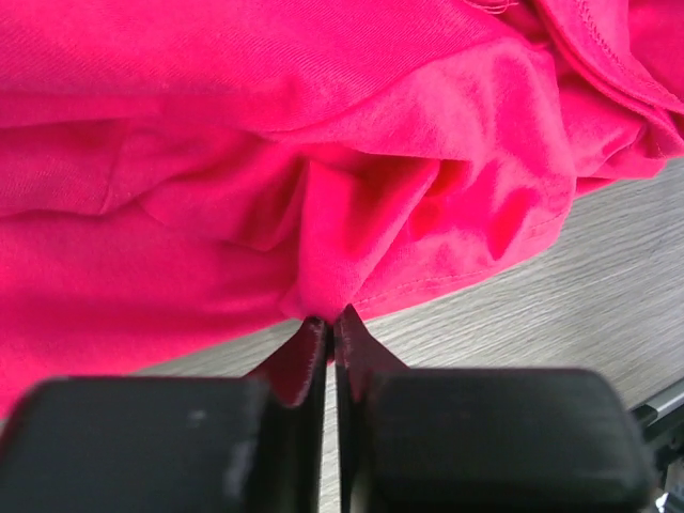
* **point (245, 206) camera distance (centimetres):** 13.5
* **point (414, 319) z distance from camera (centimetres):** 19.6
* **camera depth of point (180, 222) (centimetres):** 12.9
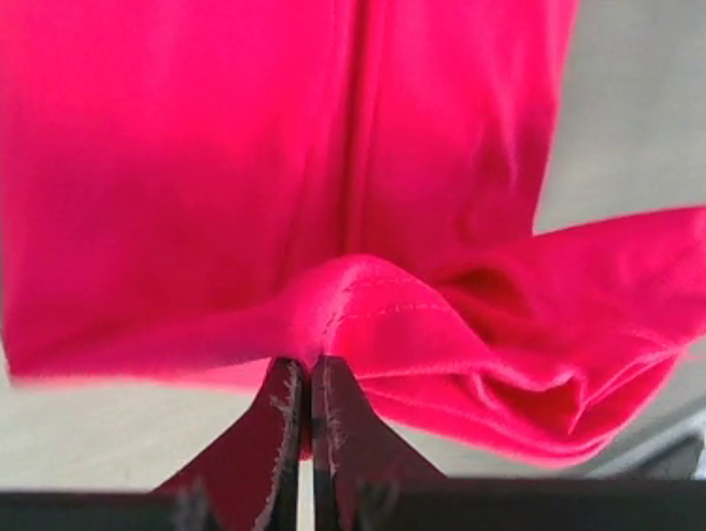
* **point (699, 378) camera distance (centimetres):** 53.1
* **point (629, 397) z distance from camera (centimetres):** 22.0
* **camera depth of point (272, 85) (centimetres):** 21.9
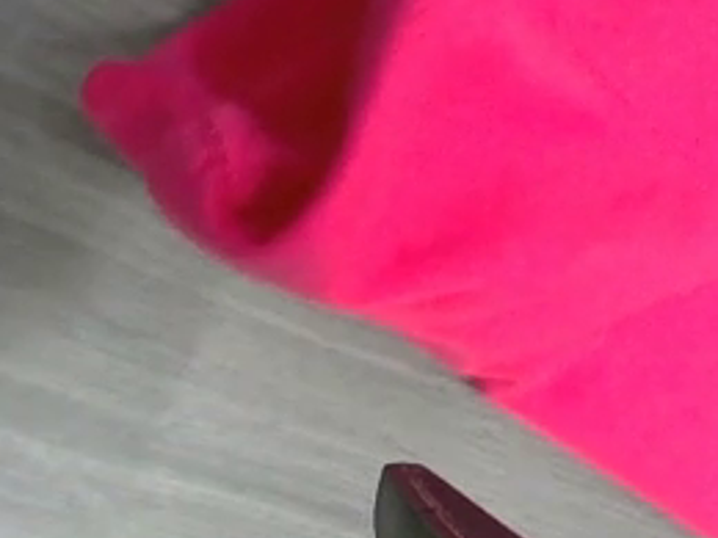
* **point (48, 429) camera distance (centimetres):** 18.5
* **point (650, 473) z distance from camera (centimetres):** 27.6
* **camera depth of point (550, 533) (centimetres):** 26.5
